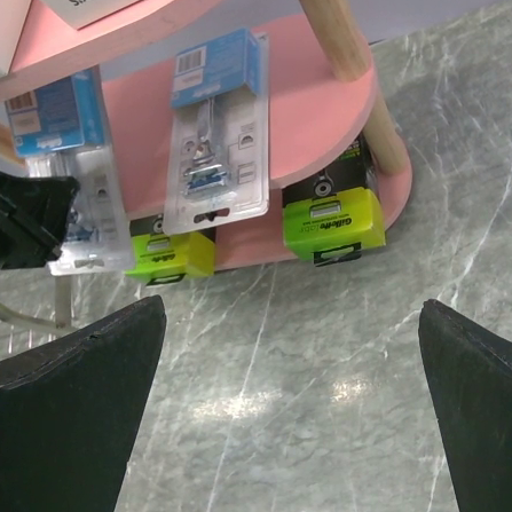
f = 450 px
### Depth reading at the wooden post located at x=324, y=2 (mm)? Number only.
305

### Is the wooden post located at x=324, y=2 within 7 millimeters of the gripper's line of approach? Yes or no?
No

